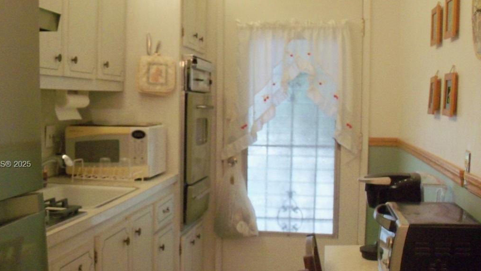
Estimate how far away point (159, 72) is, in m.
3.410
